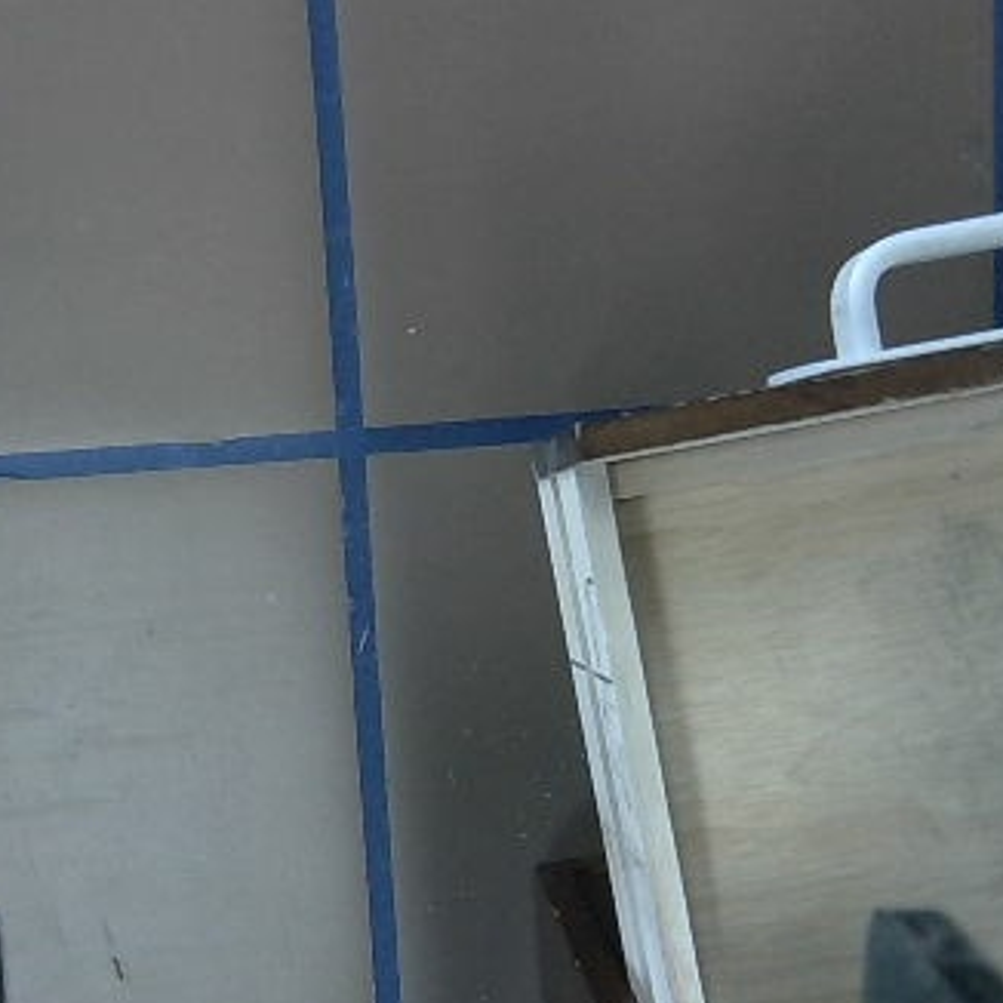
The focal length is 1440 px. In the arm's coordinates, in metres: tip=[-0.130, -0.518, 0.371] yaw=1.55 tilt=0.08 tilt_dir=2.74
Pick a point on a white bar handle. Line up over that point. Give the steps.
White bar handle: at (863, 287)
Going straight down, the gripper lands at: (353, 554)
Offset right in the image ≈ 0.129 m
Offset up in the image ≈ 0.085 m
Image right, in the arm's axes = (cos(yaw), sin(yaw)) = (cos(1.55), sin(1.55)) = (0.021, 1.000)
Image up, in the arm's axes = (-sin(yaw), cos(yaw)) = (-1.000, 0.021)
Move = offset right * image right + offset up * image up = 0.129 * (0.021, 1.000) + 0.085 * (-1.000, 0.021) = (-0.082, 0.131) m
Target = tip + move = (-0.130, -0.518) + (-0.082, 0.131) = (-0.212, -0.387) m
Length of the move = sqrt((-0.082)^2 + 0.131^2) = 0.155 m
Lined up before moving (within 0.02 m)? 0.155 >= 0.02, so no
